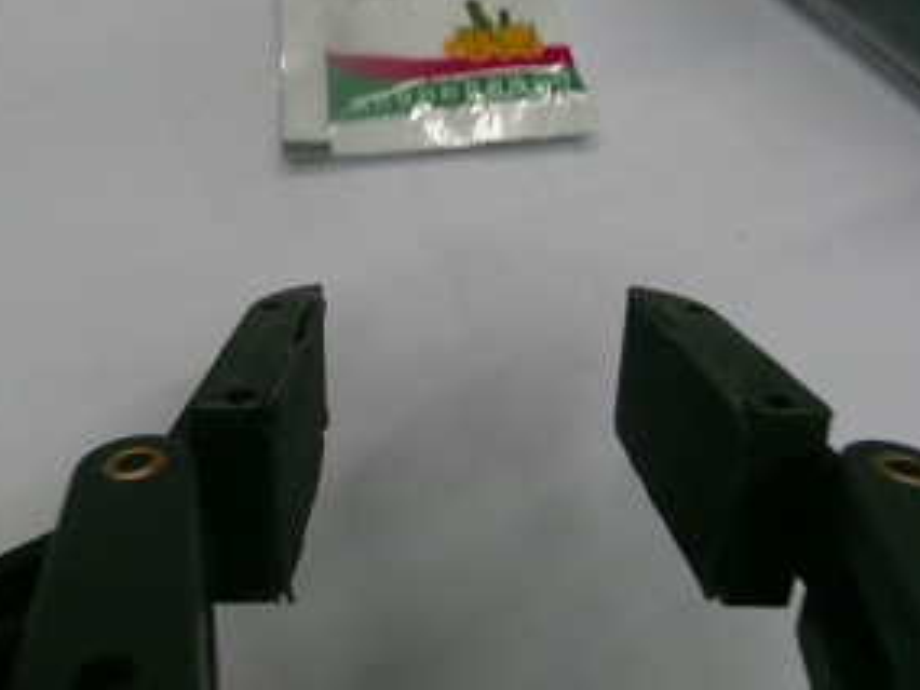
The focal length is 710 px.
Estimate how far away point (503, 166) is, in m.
0.16
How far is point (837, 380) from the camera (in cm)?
13.1
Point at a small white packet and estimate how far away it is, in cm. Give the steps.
Location: (425, 50)
Edges: (284, 51), (565, 34)
Size in the image = √((565 - 284)² + (51 - 34)²) = 282 px
Real size ≈ 7.2 cm
Distance from the camera = focal length · real size / size in the image = 710 · 7.2 / 282 = 18.1 cm
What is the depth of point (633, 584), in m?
0.11
